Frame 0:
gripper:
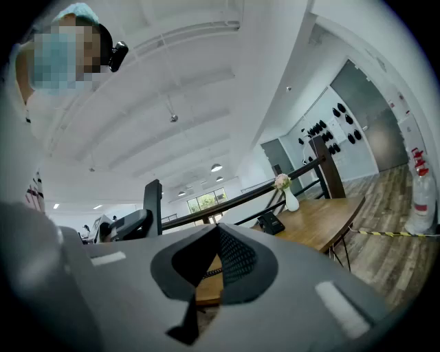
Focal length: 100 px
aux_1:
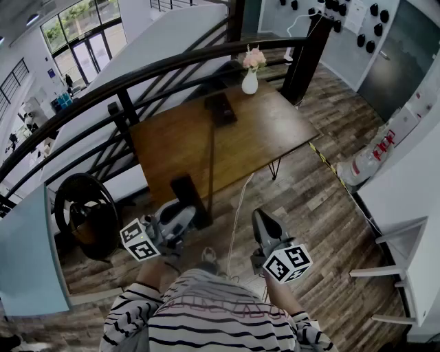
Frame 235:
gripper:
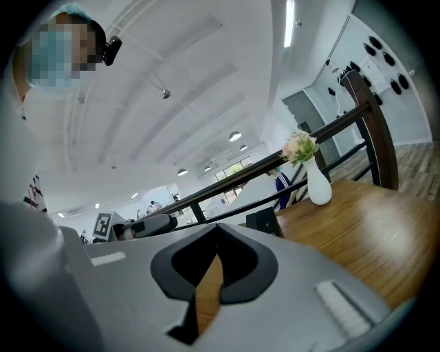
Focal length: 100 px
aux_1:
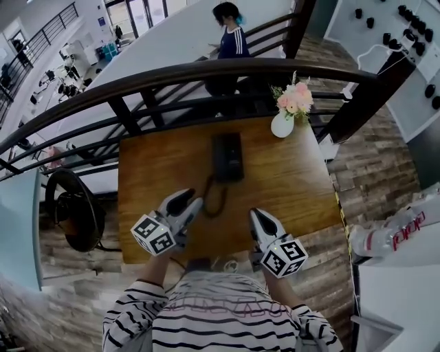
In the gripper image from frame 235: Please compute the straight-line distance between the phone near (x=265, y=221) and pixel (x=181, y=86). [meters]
3.68
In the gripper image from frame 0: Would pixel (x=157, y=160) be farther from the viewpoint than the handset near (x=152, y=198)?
yep
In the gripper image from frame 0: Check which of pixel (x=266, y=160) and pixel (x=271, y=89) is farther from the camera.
pixel (x=266, y=160)
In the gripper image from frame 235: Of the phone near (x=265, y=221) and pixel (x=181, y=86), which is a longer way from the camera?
pixel (x=181, y=86)
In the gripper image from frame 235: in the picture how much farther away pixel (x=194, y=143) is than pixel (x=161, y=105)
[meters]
2.71
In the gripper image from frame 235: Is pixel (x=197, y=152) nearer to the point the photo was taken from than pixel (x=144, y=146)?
nope
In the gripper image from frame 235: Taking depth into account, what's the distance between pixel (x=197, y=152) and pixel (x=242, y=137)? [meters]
2.68
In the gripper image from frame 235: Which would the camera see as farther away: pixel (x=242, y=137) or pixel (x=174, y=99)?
pixel (x=242, y=137)
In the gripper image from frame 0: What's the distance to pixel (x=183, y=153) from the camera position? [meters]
5.08
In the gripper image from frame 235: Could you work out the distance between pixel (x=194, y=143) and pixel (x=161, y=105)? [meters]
2.81
